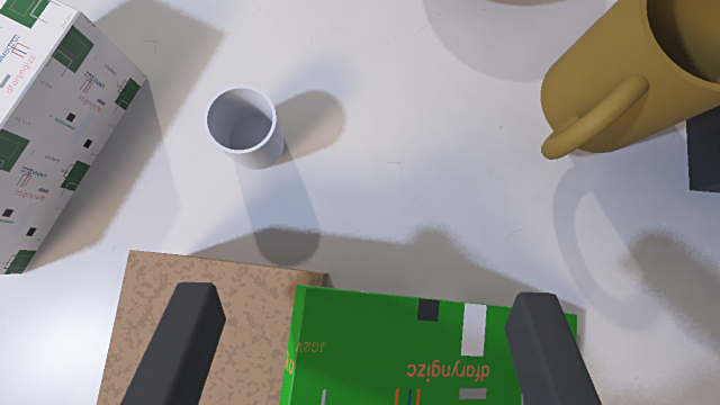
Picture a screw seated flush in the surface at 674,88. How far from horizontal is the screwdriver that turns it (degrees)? approximately 0°
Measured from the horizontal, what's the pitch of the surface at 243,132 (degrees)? approximately 0°
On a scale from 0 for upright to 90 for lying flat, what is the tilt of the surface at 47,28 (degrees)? approximately 90°
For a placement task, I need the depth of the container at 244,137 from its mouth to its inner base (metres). approximately 0.034 m
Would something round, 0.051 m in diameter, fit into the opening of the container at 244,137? no
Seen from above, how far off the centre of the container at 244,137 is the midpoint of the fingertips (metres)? approximately 0.099 m
